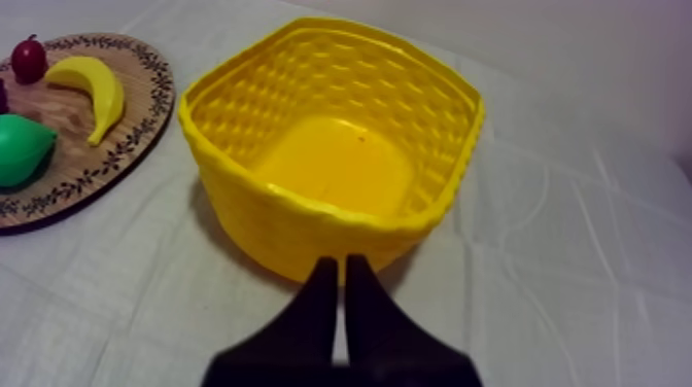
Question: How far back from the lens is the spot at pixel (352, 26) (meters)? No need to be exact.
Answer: About 0.34 m.

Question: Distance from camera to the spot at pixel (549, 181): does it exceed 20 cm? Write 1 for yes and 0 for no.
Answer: 1

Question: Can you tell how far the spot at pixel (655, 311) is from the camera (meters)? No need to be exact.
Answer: Somewhere near 0.35 m.

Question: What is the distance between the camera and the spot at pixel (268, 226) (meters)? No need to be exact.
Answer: Around 0.22 m.

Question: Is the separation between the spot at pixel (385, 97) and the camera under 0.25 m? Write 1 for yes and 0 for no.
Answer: 0

